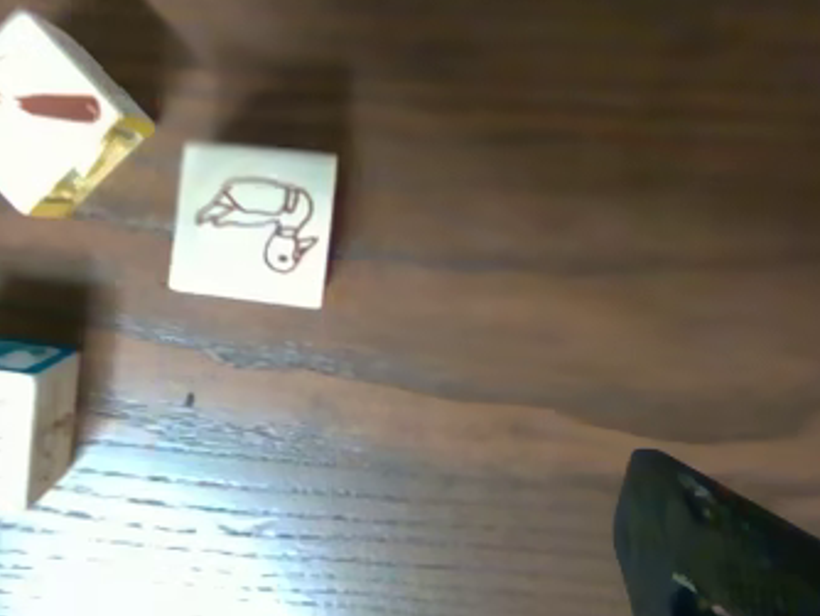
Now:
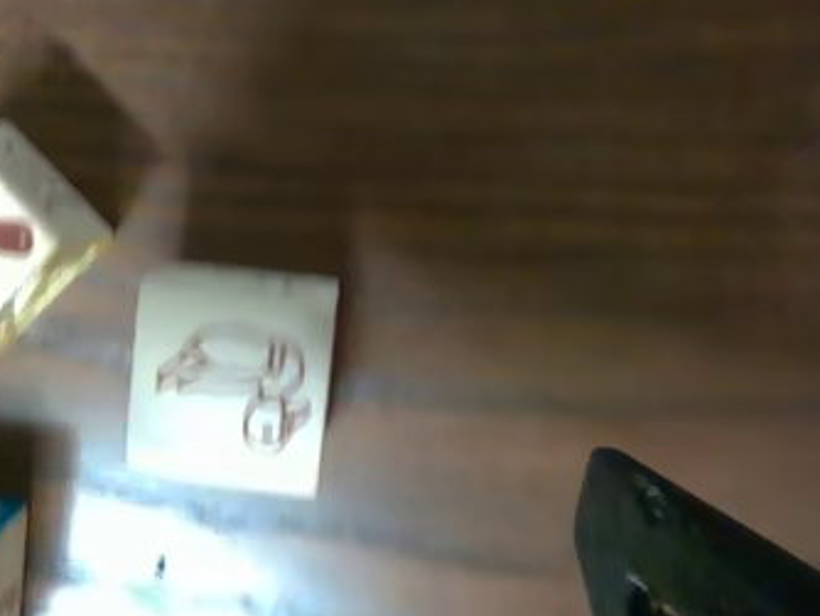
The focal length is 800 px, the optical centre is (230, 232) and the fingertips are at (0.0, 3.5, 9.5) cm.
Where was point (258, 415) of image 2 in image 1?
[276, 242]
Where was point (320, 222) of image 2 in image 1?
[324, 113]
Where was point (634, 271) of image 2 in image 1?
[581, 152]
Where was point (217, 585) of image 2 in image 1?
[237, 410]
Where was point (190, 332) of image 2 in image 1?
[222, 182]
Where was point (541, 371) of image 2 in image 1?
[505, 234]
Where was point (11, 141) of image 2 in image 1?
[74, 43]
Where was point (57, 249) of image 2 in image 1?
[118, 119]
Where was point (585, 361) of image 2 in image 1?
[539, 226]
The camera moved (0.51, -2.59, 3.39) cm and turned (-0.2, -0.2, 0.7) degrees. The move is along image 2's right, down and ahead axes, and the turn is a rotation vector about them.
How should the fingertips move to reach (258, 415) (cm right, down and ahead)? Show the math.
Same point in image 1: (276, 242)
Lens distortion: small
With the camera's turn undone = (276, 242) rotated by (0.2, 0.2, -0.7) degrees = (279, 239)
Shift in y = 239 - 415 = -176 px
Pixels from centre = 239 - 232 = 7 px
Depth = (focal length × move down - pixels from centre × move ahead) / shift = (800 × (-2.59) - 7 × 3.39) / (-176) = (-2072 - 23.73) / (-176) = -2095.73 / (-176) = 11.9 cm
Right of the camera = (x - centre x) × depth / focal length = (258 - 230) × 11.9 / 800 = 0.4 cm
Down from the camera = (y - centre y) × depth / focal length = (415 - 232) × 11.9 / 800 = 2.7 cm
Offset = (right, down, depth) - fingertips = (0.4, 2.7, 11.9) - (0.0, 3.5, 9.5) = (0.4, -0.8, 2.4) cm
Is that point where the fingertips would close? no
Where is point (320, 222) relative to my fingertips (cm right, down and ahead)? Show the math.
Same point in image 1: (324, 113)
Lens distortion: small
With the camera's turn undone = (324, 113) rotated by (0.2, 0.2, -0.7) degrees = (325, 109)
Shift in y = 109 - 222 = -113 px
Pixels from centre = 109 - 232 = -123 px
Depth = (focal length × move down - pixels from centre × move ahead) / shift = (800 × (-2.59) - (-123) × 3.39) / (-113) = (-2072 - (-416.97)) / (-113) = -1655.03 / (-113) = 14.6 cm
Right of the camera = (x - centre x) × depth / focal length = (320 - 230) × 14.6 / 800 = 1.6 cm
Down from the camera = (y - centre y) × depth / focal length = (222 - 232) × 14.6 / 800 = -0.2 cm
Offset = (right, down, depth) - fingertips = (1.6, -0.2, 14.6) - (0.0, 3.5, 9.5) = (1.6, -3.7, 5.1) cm
Is that point where the fingertips would close? no
